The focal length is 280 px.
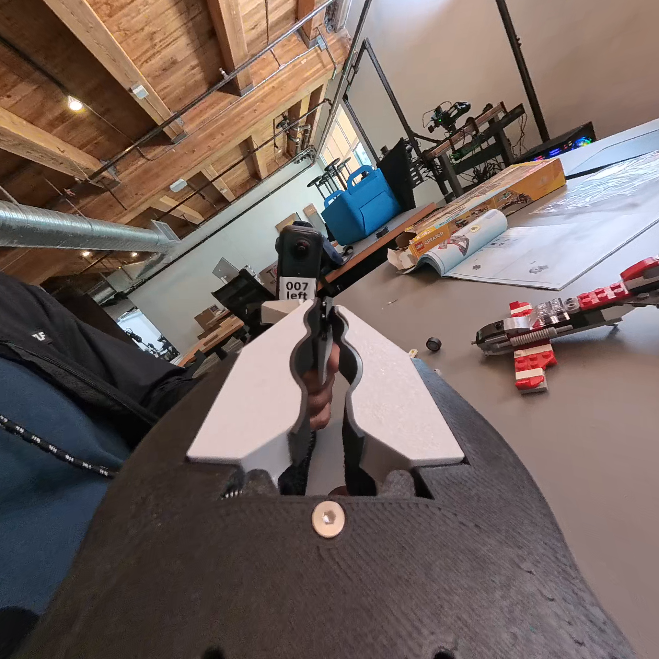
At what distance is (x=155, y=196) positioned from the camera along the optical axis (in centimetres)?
426.5

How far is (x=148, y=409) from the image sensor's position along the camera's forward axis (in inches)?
13.50

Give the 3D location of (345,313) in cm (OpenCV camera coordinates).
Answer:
(0.7, -0.7, 12.2)

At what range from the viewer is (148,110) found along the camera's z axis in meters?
3.172

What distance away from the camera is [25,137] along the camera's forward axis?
8.526 ft

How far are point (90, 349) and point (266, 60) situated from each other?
5.384 m

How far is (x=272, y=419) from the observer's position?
0.240ft

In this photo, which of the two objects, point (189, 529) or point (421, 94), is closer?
point (189, 529)

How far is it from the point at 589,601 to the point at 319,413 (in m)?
0.217

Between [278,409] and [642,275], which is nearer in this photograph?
[278,409]

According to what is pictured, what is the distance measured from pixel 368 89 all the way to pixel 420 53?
1.196 m

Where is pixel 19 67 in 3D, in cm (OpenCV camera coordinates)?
(-265.6, -223.9, 236.5)

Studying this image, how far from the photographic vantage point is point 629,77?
6.336 ft

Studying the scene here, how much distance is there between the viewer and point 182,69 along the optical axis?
11.175ft

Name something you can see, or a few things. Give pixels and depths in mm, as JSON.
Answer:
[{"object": "small black wheel", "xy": [433, 344], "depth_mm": 288}, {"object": "open instruction booklet", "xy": [517, 256], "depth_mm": 355}, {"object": "yellow set box", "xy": [499, 199], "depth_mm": 492}]

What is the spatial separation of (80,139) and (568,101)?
515.6 cm

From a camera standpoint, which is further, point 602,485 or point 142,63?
point 142,63

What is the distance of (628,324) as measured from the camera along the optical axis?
0.623 ft
